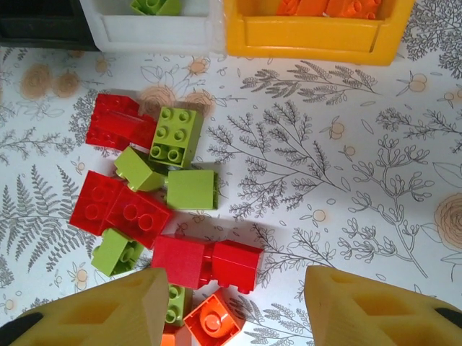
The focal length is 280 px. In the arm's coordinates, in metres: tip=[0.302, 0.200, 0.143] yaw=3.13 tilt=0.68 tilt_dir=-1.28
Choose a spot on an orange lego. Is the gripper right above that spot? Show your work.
Orange lego: pixel (212, 324)
Where the gripper would land: (274, 252)
Error right in the picture: about -0.045 m
Error up in the picture: about -0.050 m
Picture right, in the arm's axes = (cos(yaw), sin(yaw)) = (cos(3.13), sin(3.13)) = (-1.000, 0.012)
Picture up, in the arm's axes = (-sin(yaw), cos(yaw)) = (-0.012, -1.000)
Move = error right * picture right + error up * picture up = -0.045 * (-1.000, 0.012) + (-0.050) * (-0.012, -1.000) = (0.046, 0.049) m
New position = tip + move = (0.302, 0.200) + (0.046, 0.049) = (0.348, 0.249) m
Length of the move = sqrt(0.046^2 + 0.049^2) = 0.067 m
Lined up (within 0.02 m)? 0.067 >= 0.02, so no
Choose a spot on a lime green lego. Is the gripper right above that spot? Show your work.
Lime green lego: pixel (118, 254)
Where the gripper would land: (274, 252)
Error right in the picture: about -0.113 m
Error up in the picture: about 0.001 m
Picture right, in the arm's axes = (cos(yaw), sin(yaw)) = (cos(3.13), sin(3.13)) = (-1.000, 0.012)
Picture up, in the arm's axes = (-sin(yaw), cos(yaw)) = (-0.012, -1.000)
Move = error right * picture right + error up * picture up = -0.113 * (-1.000, 0.012) + 0.001 * (-0.012, -1.000) = (0.113, -0.002) m
New position = tip + move = (0.302, 0.200) + (0.113, -0.002) = (0.415, 0.198) m
Length of the move = sqrt(0.113^2 + (-0.002)^2) = 0.113 m
Lined up (within 0.02 m)? 0.113 >= 0.02, so no
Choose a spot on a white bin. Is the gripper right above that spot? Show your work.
White bin: pixel (195, 32)
Where the gripper would land: (274, 252)
Error right in the picture: about -0.049 m
Error up in the picture: about 0.166 m
Picture right, in the arm's axes = (cos(yaw), sin(yaw)) = (cos(3.13), sin(3.13)) = (-1.000, 0.012)
Picture up, in the arm's axes = (-sin(yaw), cos(yaw)) = (-0.012, -1.000)
Move = error right * picture right + error up * picture up = -0.049 * (-1.000, 0.012) + 0.166 * (-0.012, -1.000) = (0.047, -0.167) m
New position = tip + move = (0.302, 0.200) + (0.047, -0.167) = (0.349, 0.033) m
Length of the move = sqrt(0.047^2 + (-0.167)^2) = 0.173 m
Lined up (within 0.02 m)? 0.173 >= 0.02, so no
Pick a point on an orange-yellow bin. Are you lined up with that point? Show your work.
Orange-yellow bin: pixel (257, 32)
Where the gripper would land: (274, 252)
Error right in the picture: about -0.001 m
Error up in the picture: about 0.157 m
Picture right, in the arm's axes = (cos(yaw), sin(yaw)) = (cos(3.13), sin(3.13)) = (-1.000, 0.012)
Picture up, in the arm's axes = (-sin(yaw), cos(yaw)) = (-0.012, -1.000)
Move = error right * picture right + error up * picture up = -0.001 * (-1.000, 0.012) + 0.157 * (-0.012, -1.000) = (-0.001, -0.157) m
New position = tip + move = (0.302, 0.200) + (-0.001, -0.157) = (0.301, 0.043) m
Length of the move = sqrt((-0.001)^2 + (-0.157)^2) = 0.157 m
Lined up (within 0.02 m)? 0.157 >= 0.02, so no
